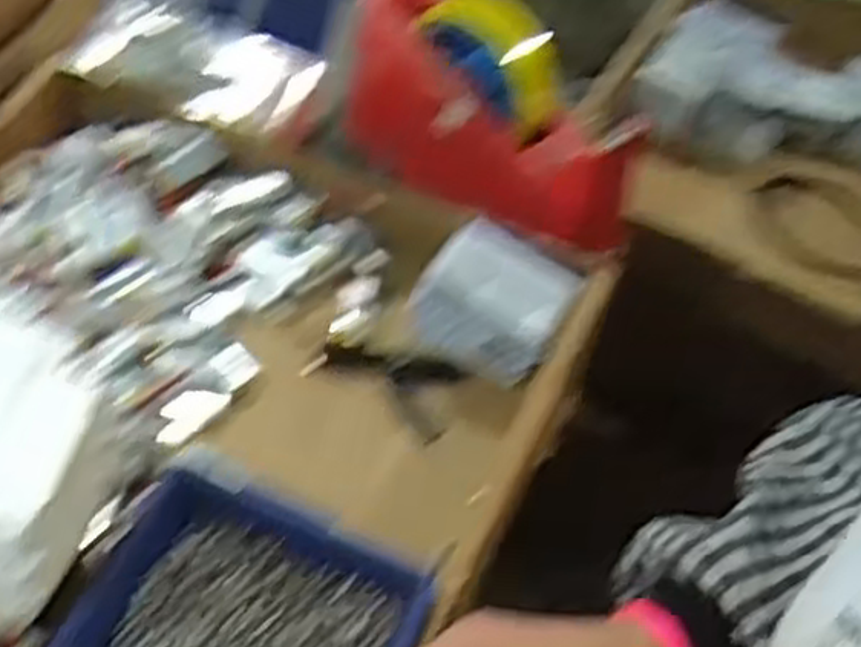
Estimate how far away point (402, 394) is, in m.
0.64
